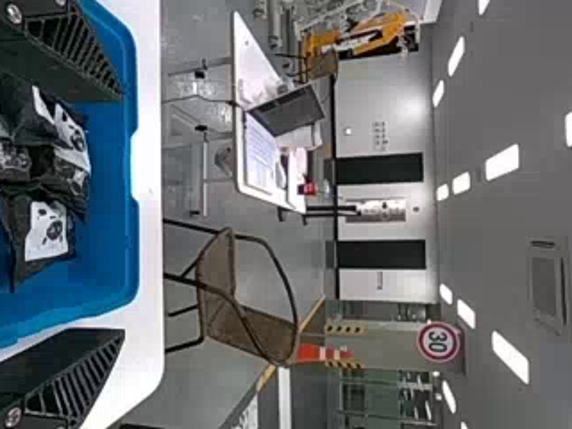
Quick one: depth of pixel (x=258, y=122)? about 1.39 metres
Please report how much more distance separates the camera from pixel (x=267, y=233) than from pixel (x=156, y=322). about 3.70 metres
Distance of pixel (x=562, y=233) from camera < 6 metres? yes
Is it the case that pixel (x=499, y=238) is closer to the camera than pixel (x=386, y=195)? yes
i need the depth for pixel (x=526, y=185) about 4.40 metres
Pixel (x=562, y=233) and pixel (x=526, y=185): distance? about 0.92 metres
